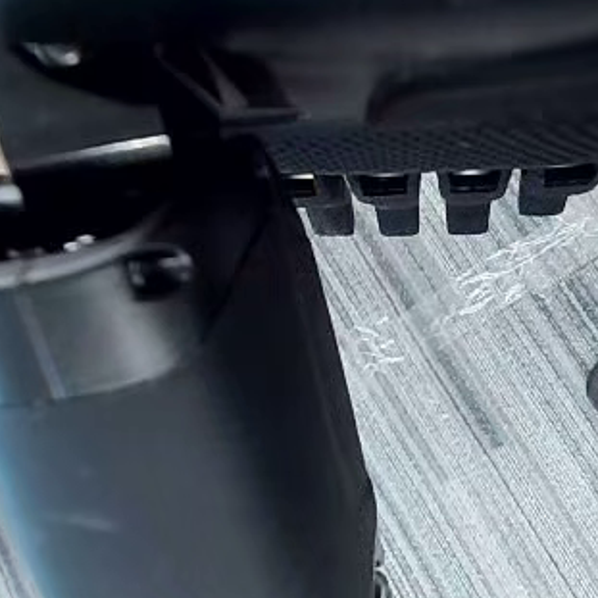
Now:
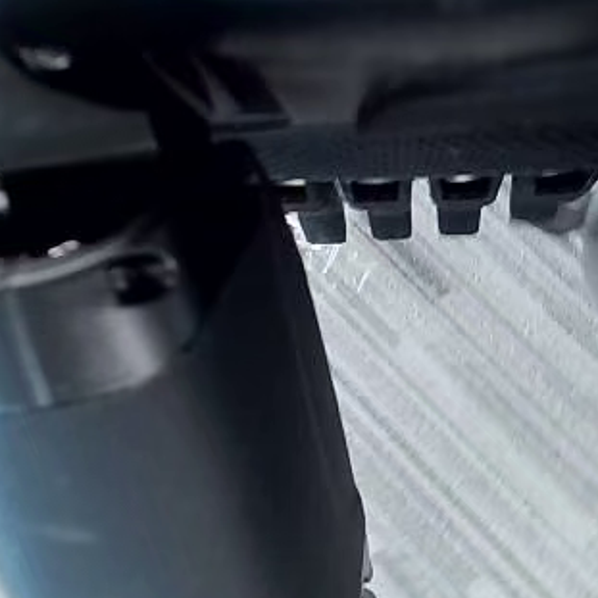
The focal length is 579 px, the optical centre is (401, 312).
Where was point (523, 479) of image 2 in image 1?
out of view
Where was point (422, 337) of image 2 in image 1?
[465, 482]
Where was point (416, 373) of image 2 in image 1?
[452, 515]
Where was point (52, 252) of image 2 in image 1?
on the gripper
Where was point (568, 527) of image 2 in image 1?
out of view
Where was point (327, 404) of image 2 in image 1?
on the gripper
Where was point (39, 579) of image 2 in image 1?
moved
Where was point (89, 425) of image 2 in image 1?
on the gripper
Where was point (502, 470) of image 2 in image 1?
out of view
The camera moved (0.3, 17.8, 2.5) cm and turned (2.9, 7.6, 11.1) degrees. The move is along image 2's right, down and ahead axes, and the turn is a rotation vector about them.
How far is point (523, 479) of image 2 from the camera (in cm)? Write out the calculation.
Match in image 1: out of view, so can't triangulate
Depth ≈ 56.5 cm
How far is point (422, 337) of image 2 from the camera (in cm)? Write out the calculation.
Match in image 1: (465, 482)
Lens distortion: small
With the camera's turn undone = (465, 482) rotated by (-2.9, -7.6, -11.1) degrees = (423, 504)
Disparity in y = 504 - 337 = 167 px
Pixels from centre = 504 - 312 = 192 px
Depth = (focal length * move down - pixels from centre * move ahead) / disparity = (579 * 17.8 - 192 * 2.5) / 167 = (10306.2 - 480) / 167 = 9826.2 / 167 = 58.8 cm
